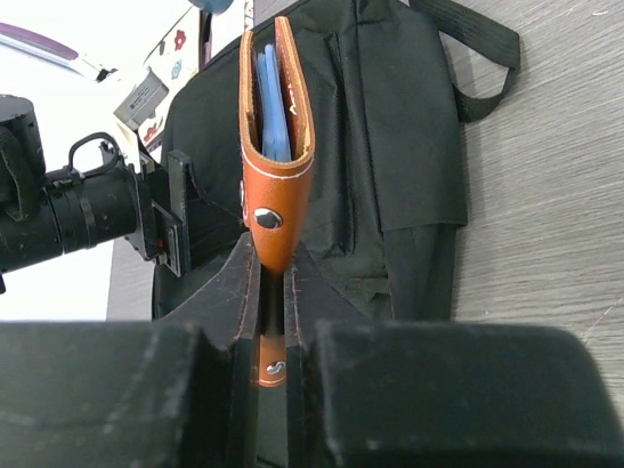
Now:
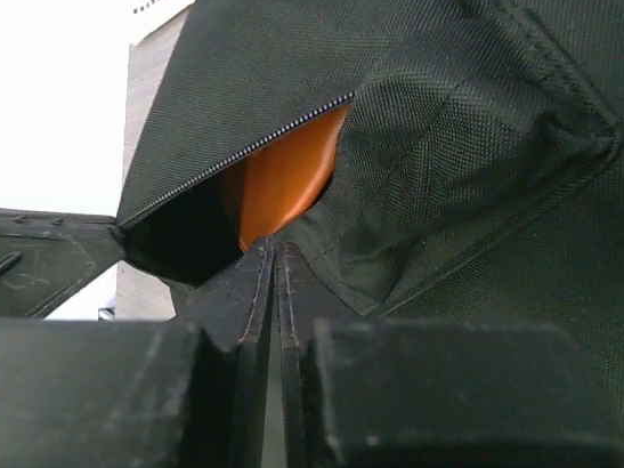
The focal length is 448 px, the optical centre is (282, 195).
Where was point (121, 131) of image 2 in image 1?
[105, 255]
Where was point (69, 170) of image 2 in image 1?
[58, 289]
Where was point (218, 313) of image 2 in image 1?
on the gripper
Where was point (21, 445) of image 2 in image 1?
on the gripper
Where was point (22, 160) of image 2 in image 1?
[19, 280]
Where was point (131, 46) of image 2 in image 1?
hidden
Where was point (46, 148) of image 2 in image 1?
[40, 270]
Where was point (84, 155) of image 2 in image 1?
[73, 276]
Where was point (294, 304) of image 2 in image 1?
on the gripper
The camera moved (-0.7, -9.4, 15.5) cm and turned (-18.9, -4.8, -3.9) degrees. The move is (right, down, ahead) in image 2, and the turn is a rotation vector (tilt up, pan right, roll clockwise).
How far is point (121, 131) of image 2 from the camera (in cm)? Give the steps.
Same point in image 1: (105, 255)
Lens distortion: small
Corrected for the turn = (105, 255) rotated by (18.9, 4.8, 3.9) degrees = (147, 95)
Parallax in y = 95 - 131 = -36 px
Pixels from centre = 95 - 195 = -100 px
Depth = (focal length · move down - pixels from centre · move ahead) / parallax = (448 · (-9.4) - (-100) · 15.5) / (-36) = (-4211.2 - (-1550)) / (-36) = -2661.2 / (-36) = 73.9 cm
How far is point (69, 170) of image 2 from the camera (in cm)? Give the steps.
Same point in image 1: (58, 289)
Lens distortion: small
Corrected for the turn = (58, 289) rotated by (18.9, 4.8, 3.9) degrees = (104, 125)
Parallax in y = 125 - 170 = -45 px
Pixels from centre = 125 - 195 = -70 px
Depth = (focal length · move down - pixels from centre · move ahead) / parallax = (448 · (-9.4) - (-70) · 15.5) / (-45) = (-4211.2 - (-1085)) / (-45) = -3126.2 / (-45) = 69.5 cm
